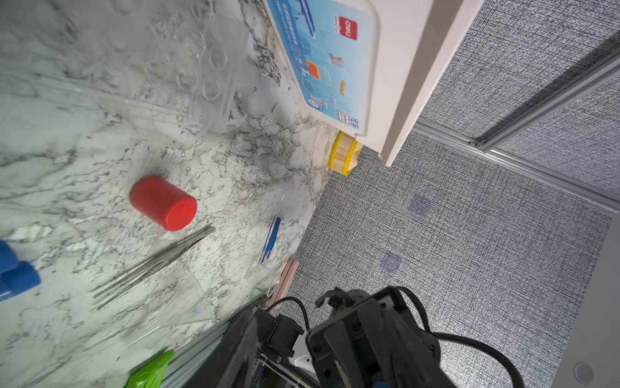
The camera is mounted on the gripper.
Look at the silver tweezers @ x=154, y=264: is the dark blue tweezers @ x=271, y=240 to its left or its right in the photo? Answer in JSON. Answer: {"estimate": "right"}
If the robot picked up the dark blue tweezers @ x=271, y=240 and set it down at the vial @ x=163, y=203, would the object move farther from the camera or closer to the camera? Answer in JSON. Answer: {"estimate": "closer"}
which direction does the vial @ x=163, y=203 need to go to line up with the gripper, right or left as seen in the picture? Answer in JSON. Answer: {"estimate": "right"}
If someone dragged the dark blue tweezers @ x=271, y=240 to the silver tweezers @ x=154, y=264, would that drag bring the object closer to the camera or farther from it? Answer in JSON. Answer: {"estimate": "closer"}
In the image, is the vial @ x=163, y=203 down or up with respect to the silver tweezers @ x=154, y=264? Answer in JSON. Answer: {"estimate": "up"}
